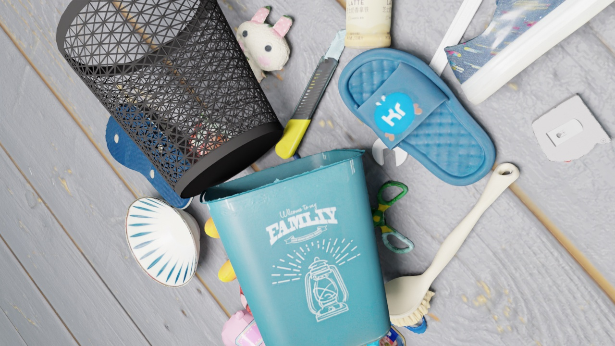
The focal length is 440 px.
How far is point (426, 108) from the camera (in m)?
0.492
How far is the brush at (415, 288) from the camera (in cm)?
56.9
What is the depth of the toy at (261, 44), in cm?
62.2
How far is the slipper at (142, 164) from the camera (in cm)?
77.4
